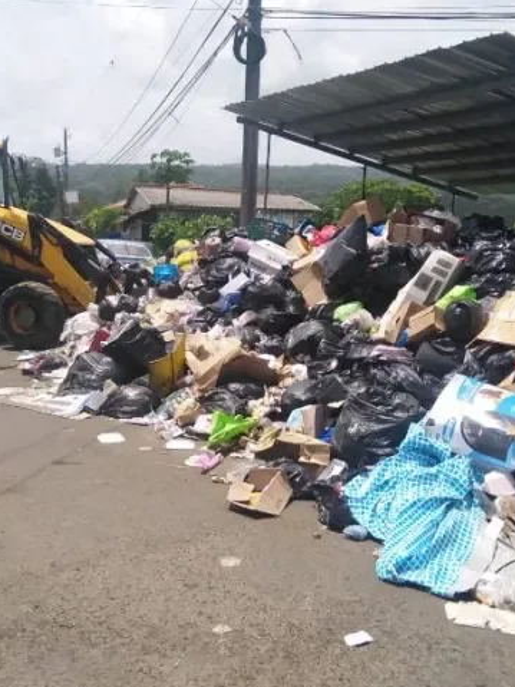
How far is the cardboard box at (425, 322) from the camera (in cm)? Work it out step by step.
Opposite edges: (406, 329), (444, 312)
True span ~ 32.8 cm
Apparent span = sqrt((444 - 406)**2 + (329 - 312)**2) = 42 px
Focal length ~ 810 px
Depth = focal length * true span / apparent span = 810 * 32.8 / 42 = 632.6 cm
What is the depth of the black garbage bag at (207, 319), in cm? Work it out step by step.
Opposite edges: (188, 328), (219, 311)
True span ~ 37.6 cm
Apparent span = sqrt((219 - 188)**2 + (328 - 311)**2) = 35 px
Depth = focal length * true span / apparent span = 810 * 37.6 / 35 = 870.2 cm
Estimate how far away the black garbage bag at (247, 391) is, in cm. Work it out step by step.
Opposite edges: (223, 387), (264, 387)
True span ~ 33.9 cm
Apparent span = 264 - 223 = 41 px
Depth = focal length * true span / apparent span = 810 * 33.9 / 41 = 669.7 cm
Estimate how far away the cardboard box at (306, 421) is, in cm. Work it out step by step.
Opposite edges: (286, 421), (327, 421)
True span ~ 28.3 cm
Apparent span = 327 - 286 = 41 px
Depth = focal length * true span / apparent span = 810 * 28.3 / 41 = 559.1 cm
